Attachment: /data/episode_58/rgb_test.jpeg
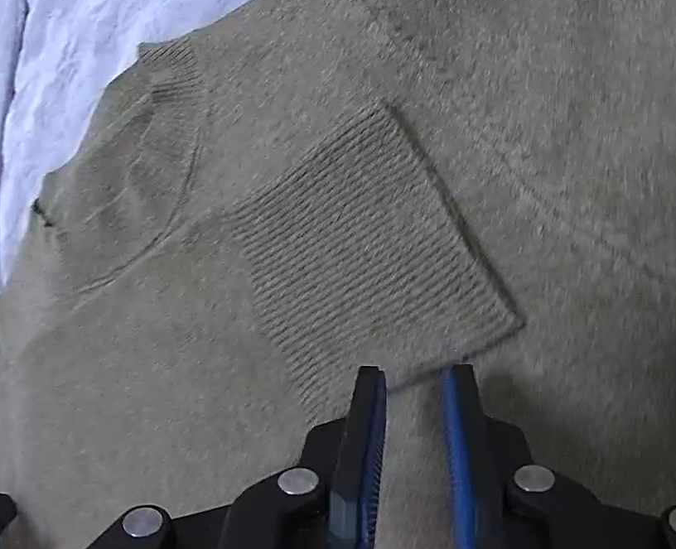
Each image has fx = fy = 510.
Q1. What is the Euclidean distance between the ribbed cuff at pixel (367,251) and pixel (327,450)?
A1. 6.1 cm.

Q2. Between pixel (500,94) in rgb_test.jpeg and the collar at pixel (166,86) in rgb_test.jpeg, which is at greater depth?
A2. The collar at pixel (166,86) in rgb_test.jpeg.

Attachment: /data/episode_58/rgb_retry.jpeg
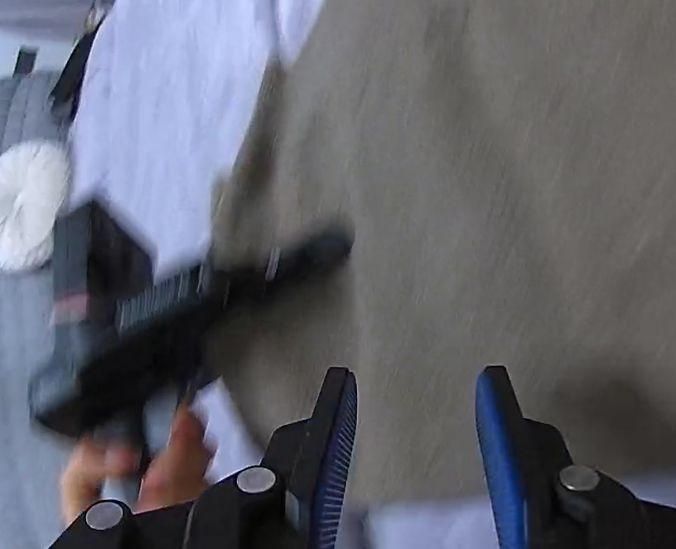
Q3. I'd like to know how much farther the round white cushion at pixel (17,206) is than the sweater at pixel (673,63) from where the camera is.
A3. 101.8 cm.

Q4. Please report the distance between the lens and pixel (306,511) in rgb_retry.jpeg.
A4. 7.8 cm.

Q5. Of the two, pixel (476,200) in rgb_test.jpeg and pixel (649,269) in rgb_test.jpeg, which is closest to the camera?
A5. Pixel (649,269) in rgb_test.jpeg.

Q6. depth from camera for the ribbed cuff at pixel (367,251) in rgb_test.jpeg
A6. 13.6 cm.

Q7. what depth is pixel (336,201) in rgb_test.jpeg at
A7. 14.2 cm.

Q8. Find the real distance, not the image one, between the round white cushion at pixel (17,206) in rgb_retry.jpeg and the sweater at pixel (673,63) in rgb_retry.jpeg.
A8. 140.0 cm.

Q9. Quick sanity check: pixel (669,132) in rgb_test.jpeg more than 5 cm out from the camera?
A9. Yes.

